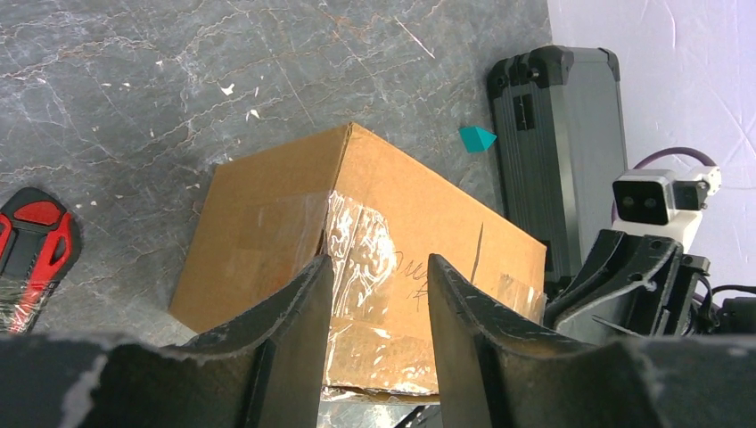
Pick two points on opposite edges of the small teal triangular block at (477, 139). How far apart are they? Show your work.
True size ~ 4.1 cm
Edges: (462, 139), (495, 139)
Apparent size = 495 - 462 = 33 px
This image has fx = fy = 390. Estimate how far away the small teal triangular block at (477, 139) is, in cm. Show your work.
Depth = focal length * true size / apparent size = 390 * 4.1 / 33 = 48.5 cm
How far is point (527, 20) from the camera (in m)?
0.606
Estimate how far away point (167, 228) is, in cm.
25.7
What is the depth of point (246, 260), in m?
0.212
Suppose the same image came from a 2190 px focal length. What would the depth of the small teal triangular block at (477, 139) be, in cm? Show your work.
Depth = focal length * true size / apparent size = 2190 * 4.1 / 33 = 272.1 cm
